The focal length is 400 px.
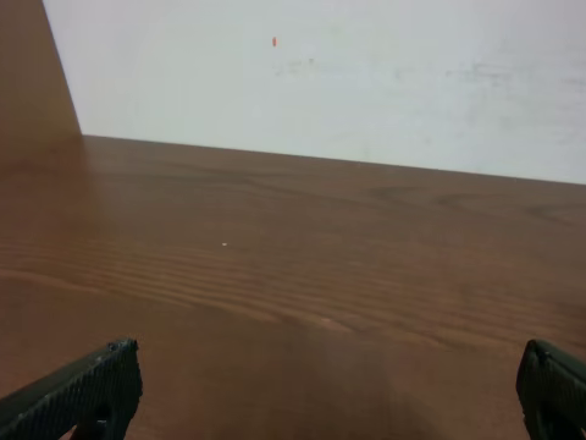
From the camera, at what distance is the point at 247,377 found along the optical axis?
0.284 m

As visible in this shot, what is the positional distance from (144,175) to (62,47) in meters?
0.261

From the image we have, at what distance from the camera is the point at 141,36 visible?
23.52 inches

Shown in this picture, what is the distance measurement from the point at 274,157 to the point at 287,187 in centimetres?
10.4

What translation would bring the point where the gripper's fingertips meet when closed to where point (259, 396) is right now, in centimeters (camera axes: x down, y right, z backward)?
(8.6, -2.9, -17.5)

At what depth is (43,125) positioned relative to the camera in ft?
2.084

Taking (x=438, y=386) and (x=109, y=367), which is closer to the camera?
(x=109, y=367)

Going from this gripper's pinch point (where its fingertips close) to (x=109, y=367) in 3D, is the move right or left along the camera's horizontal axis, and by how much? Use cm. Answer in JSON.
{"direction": "left", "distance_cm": 4.5}

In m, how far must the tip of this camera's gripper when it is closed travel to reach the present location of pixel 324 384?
0.200

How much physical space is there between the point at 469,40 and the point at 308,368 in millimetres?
443

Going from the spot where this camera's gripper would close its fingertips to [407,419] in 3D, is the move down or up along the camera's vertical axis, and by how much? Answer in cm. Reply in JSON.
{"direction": "down", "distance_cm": 9.6}

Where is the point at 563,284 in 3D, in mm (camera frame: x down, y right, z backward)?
(62, 261, -361)

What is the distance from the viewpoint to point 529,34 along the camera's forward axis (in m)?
0.465

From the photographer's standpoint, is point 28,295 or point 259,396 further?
point 28,295

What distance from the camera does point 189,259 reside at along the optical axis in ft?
1.321

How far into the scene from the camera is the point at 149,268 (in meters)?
0.392

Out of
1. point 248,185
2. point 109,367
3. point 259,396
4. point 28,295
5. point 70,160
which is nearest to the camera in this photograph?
point 109,367

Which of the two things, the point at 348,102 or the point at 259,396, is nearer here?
the point at 259,396

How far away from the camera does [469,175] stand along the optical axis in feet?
1.860

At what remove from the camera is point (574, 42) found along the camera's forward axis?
17.95 inches

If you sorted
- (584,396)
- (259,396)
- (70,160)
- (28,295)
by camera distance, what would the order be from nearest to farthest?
1. (584,396)
2. (259,396)
3. (28,295)
4. (70,160)

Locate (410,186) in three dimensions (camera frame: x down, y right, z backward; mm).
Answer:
(-46, 163, -537)

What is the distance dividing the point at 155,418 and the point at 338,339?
13.9 centimetres

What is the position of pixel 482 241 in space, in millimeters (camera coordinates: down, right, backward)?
(24, 211, -424)

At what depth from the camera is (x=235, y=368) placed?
0.953ft

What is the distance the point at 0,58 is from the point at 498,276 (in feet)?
2.232

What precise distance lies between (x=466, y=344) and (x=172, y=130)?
547 millimetres
